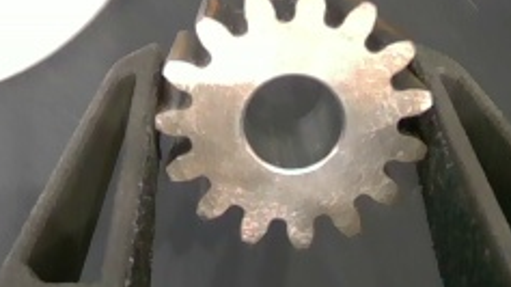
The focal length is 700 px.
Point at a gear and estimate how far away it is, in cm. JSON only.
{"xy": [238, 55], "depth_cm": 10.2}
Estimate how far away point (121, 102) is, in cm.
10.5
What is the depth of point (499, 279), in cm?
7.9
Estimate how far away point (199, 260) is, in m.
0.192
